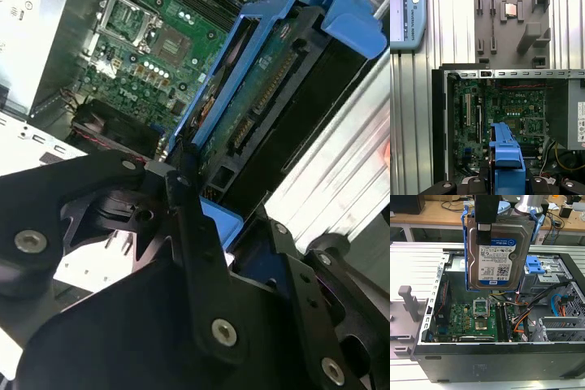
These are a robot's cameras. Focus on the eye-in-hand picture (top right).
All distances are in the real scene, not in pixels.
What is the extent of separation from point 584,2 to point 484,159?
52.6 cm

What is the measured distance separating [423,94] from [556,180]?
0.42 metres

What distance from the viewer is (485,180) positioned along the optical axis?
0.12m

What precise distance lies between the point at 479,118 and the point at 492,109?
0.255 feet

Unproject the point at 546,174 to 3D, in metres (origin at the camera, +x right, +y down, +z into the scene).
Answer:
(0.156, 0.202, 0.444)

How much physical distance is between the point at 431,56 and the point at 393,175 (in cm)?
36.1

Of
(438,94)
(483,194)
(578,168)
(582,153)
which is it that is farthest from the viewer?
(582,153)

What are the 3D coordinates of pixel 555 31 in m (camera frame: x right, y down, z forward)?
(0.193, -0.188, 0.490)

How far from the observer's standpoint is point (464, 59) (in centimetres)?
49.7

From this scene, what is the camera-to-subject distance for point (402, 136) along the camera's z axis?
0.50m

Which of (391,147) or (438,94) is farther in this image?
(391,147)

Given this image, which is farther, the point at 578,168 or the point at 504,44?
the point at 504,44

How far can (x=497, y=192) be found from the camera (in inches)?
4.69

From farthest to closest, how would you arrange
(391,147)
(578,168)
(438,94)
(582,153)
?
(391,147), (582,153), (578,168), (438,94)

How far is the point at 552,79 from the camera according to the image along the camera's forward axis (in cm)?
33.1

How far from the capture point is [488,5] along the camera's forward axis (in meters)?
0.48

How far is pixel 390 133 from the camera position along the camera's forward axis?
1.653 ft

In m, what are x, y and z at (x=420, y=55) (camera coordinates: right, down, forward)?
(-0.189, -0.120, 0.501)

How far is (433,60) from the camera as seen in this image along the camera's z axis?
19.69 inches

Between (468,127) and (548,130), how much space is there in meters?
0.21

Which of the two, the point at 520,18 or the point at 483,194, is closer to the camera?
the point at 483,194

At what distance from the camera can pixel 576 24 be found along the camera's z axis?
48.8cm

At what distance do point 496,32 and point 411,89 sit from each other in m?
0.29
